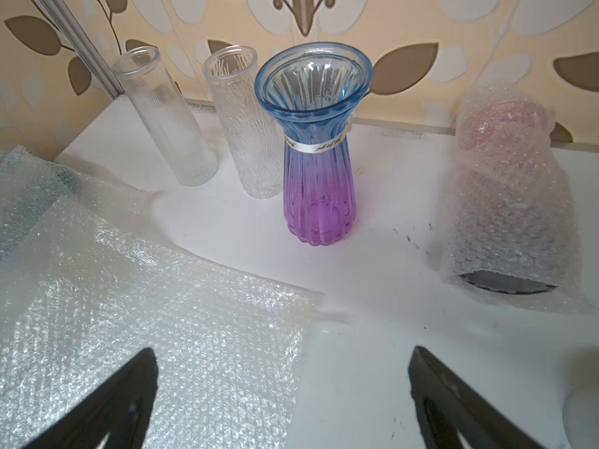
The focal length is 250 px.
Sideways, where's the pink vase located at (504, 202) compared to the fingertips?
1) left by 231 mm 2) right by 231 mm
2)

